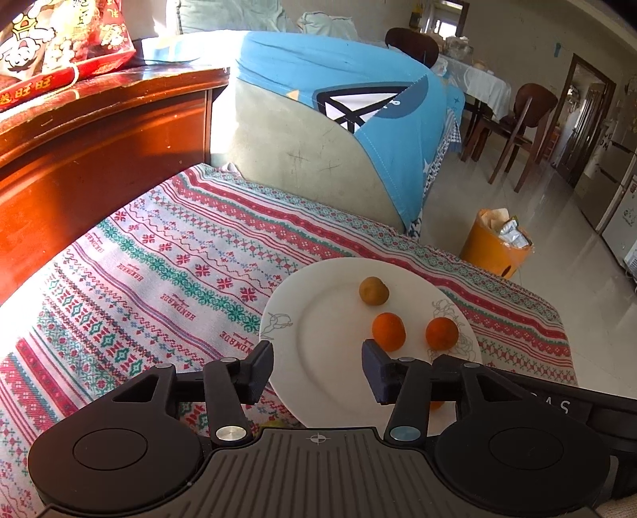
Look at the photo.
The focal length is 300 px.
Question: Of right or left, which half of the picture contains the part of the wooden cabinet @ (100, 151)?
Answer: left

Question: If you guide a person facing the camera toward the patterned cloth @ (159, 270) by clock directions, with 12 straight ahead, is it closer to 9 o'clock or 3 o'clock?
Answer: 3 o'clock

